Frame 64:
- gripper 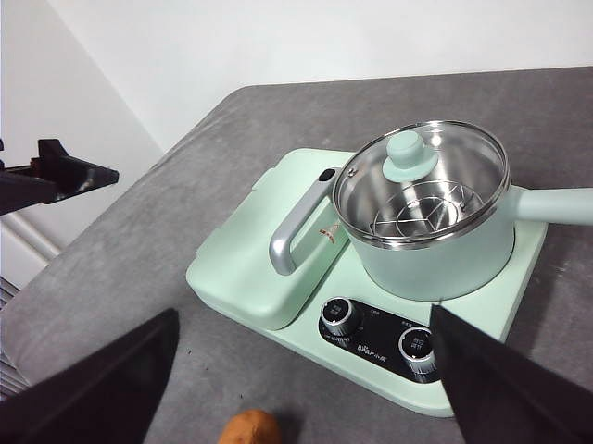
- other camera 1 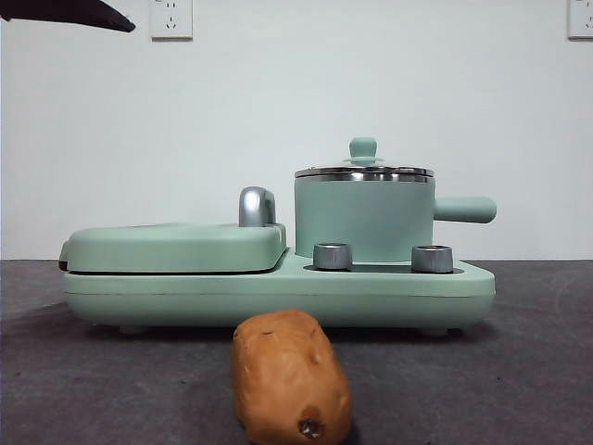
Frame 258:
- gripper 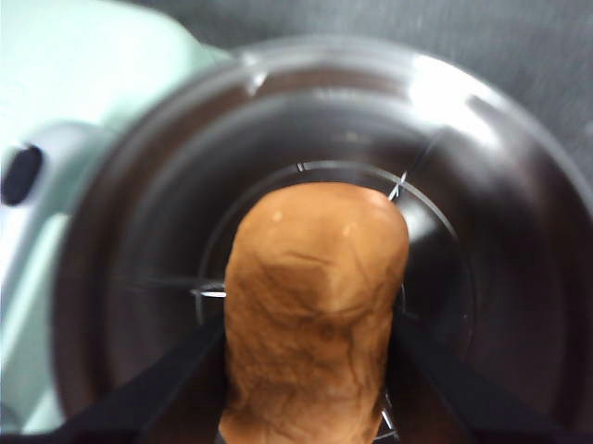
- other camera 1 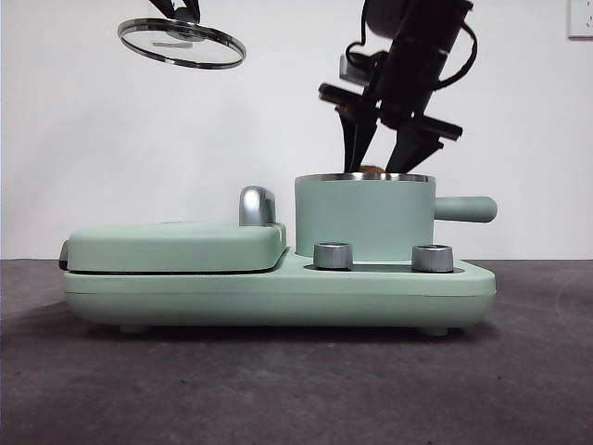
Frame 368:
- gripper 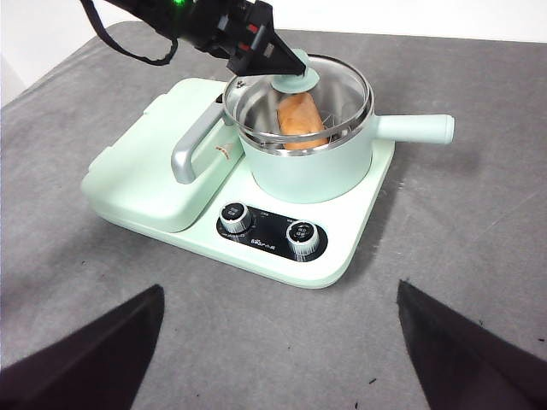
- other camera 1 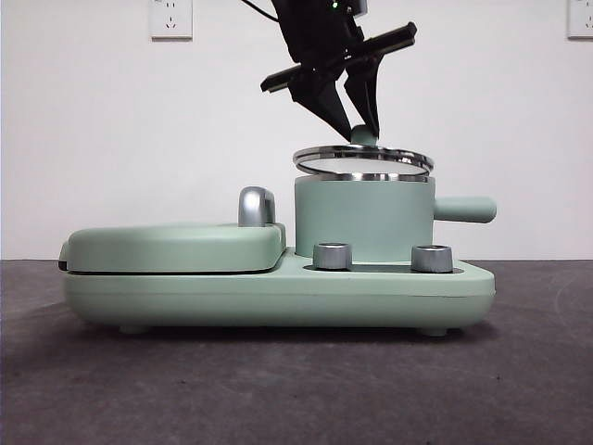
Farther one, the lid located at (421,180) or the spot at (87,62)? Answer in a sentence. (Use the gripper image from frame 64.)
Given the lid located at (421,180) and the spot at (87,62), the farther one from the lens is the spot at (87,62).
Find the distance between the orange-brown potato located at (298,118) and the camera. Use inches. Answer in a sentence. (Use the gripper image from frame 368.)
The z-distance from the camera to the orange-brown potato located at (298,118) is 16.3 inches.
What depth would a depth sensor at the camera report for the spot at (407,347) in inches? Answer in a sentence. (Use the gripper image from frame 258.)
As far as I can tell, the spot at (407,347) is 3.7 inches from the camera.
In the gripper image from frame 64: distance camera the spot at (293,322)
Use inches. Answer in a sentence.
The spot at (293,322) lies at roughly 17.2 inches from the camera.
